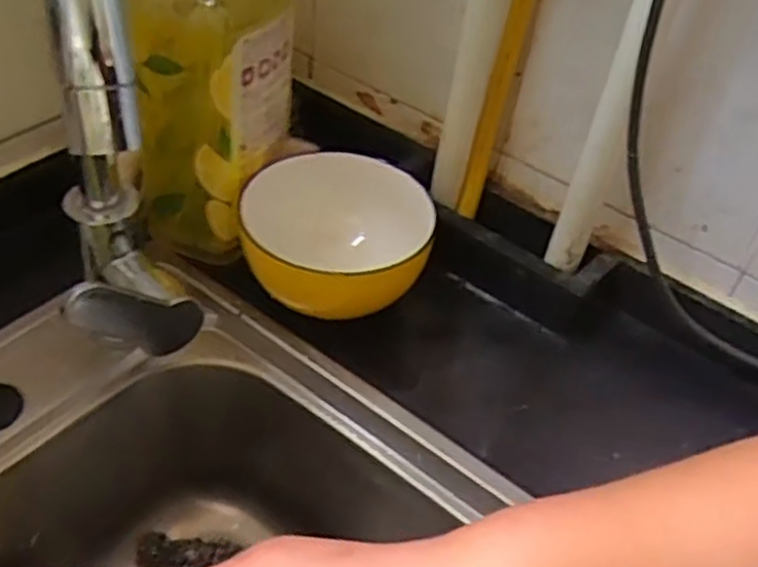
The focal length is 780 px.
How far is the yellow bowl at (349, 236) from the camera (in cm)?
55.7
